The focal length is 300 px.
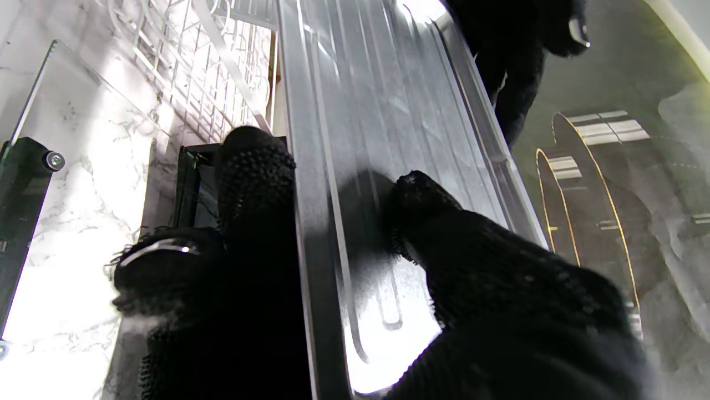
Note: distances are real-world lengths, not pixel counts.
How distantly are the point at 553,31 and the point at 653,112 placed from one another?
0.796m

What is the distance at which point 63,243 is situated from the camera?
0.663ft

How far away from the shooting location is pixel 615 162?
65.8cm

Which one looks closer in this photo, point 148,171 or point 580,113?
point 148,171

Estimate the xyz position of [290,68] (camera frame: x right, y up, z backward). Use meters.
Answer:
(-0.021, 0.050, -0.112)

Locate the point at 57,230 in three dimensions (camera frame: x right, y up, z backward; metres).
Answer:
(-0.193, -0.018, -0.199)

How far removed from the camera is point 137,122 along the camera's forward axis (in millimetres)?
274

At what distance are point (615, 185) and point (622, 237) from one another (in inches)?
4.67

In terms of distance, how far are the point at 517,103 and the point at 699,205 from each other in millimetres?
691

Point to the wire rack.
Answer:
(211, 83)

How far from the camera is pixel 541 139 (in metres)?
0.721

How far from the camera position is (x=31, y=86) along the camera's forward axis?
0.189 meters

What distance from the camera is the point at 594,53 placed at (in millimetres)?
812

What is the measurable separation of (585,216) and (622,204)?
0.255ft

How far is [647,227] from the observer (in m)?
0.586

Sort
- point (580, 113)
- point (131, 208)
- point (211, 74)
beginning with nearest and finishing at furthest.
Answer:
1. point (131, 208)
2. point (211, 74)
3. point (580, 113)

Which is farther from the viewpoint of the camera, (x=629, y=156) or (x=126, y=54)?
(x=629, y=156)

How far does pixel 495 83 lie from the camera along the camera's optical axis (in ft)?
0.753
